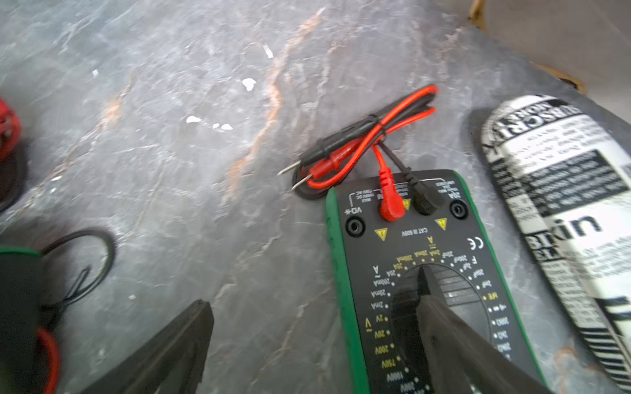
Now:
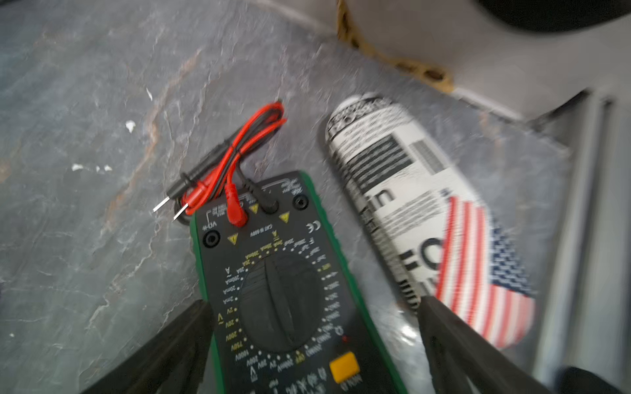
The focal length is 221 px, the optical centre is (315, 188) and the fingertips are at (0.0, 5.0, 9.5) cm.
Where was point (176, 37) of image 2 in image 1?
out of view
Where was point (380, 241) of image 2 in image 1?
[558, 274]
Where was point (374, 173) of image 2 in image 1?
[572, 193]
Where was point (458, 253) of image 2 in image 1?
out of view
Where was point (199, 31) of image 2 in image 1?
out of view
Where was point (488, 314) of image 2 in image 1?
out of view
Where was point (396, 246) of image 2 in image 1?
[599, 287]
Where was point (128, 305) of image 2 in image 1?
[258, 288]
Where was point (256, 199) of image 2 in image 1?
[412, 193]
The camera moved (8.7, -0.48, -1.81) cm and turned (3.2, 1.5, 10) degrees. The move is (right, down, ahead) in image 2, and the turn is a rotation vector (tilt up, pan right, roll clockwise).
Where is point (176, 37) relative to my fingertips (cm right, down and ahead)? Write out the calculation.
Same point in image 1: out of view, so can't triangulate
Depth by eye ≈ 21.6 cm
Right of the camera ≈ -13.6 cm
Down from the camera ≈ -13.8 cm
Offset = (right, down, depth) − fingertips = (-13.6, -13.8, 21.6) − (0.0, 5.0, 9.5) = (-13.6, -18.8, 12.1) cm
Would closing now pinch that exact spot? no
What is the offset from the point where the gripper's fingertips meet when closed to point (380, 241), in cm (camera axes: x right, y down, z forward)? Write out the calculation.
Same point in image 1: (558, 274)
Lens distortion: small
Without the rotation = (558, 274) rotated by (-3.2, -1.5, -10) degrees = (562, 243)
Disparity in x = 562 − 380 = 182 px
Pixels from centre = 562 − 315 = 247 px
Depth = (focal length × move right − pixels from centre × move ahead) ÷ disparity = (221 × 8.7 − 247 × (-1.81)) ÷ 182 = (1922.7 − (-447.07)) ÷ 182 = 2369.77 ÷ 182 = 13.0 cm
Right of the camera = (x − centre x) × depth ÷ focal length = (380 − 315) × 13.0 ÷ 221 = 3.8 cm
Down from the camera = (y − centre y) × depth ÷ focal length = (241 − 188) × 13.0 ÷ 221 = 3.1 cm
Offset = (right, down, depth) − fingertips = (3.8, 3.1, 13.0) − (0.0, 5.0, 9.5) = (3.8, -1.9, 3.5) cm
Would closing now pinch that exact spot? no
